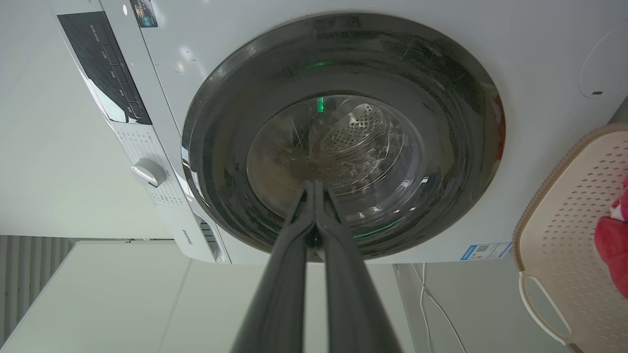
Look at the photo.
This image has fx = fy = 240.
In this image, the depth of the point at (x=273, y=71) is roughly 11.6 inches.
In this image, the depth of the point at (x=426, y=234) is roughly 19.0 inches.
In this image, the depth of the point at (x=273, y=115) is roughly 13.0 inches.
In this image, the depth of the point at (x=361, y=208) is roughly 20.8 inches.
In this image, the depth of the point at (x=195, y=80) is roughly 13.6 inches.
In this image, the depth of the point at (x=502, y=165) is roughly 17.1 inches.
